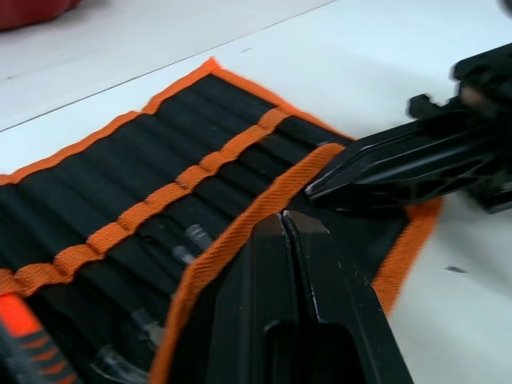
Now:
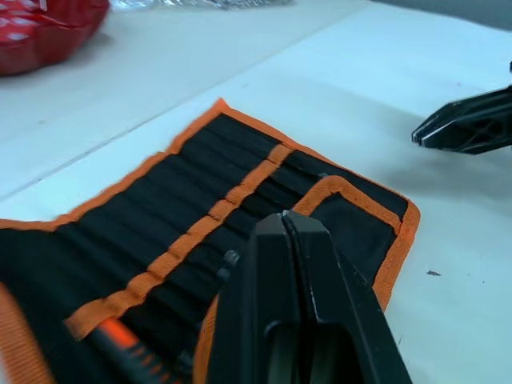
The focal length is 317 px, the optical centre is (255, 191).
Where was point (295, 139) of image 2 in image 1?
[293, 104]
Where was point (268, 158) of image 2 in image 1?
[258, 124]
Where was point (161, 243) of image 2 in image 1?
[110, 211]
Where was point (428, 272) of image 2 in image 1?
[448, 267]
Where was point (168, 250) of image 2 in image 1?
[117, 220]
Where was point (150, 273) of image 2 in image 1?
[88, 246]
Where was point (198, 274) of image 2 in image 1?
[148, 250]
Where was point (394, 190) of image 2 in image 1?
hidden
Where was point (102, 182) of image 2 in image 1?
[60, 142]
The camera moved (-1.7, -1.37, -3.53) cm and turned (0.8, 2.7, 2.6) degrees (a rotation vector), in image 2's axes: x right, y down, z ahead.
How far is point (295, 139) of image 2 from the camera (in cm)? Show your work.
Match in image 1: (293, 104)
Lens distortion: small
With the camera's turn undone = (293, 104) rotated by (-0.8, -2.7, -2.6) degrees = (274, 108)
Disparity in y = 108 − 139 = -31 px
Pixels from centre = 108 − 191 = -83 px
Depth = (focal length × move down − pixels from centre × move ahead) / disparity = (317 × (-1.37) − (-83) × (-3.53)) / (-31) = (-434.29 − 292.99) / (-31) = -727.28 / (-31) = 23.5 cm
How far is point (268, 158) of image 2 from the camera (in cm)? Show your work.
Match in image 1: (258, 124)
Lens distortion: small
With the camera's turn undone = (258, 124) rotated by (-0.8, -2.7, -2.6) degrees = (240, 129)
Disparity in y = 129 − 158 = -29 px
Pixels from centre = 129 − 191 = -62 px
Depth = (focal length × move down − pixels from centre × move ahead) / disparity = (317 × (-1.37) − (-62) × (-3.53)) / (-29) = (-434.29 − 218.86) / (-29) = -653.15 / (-29) = 22.5 cm
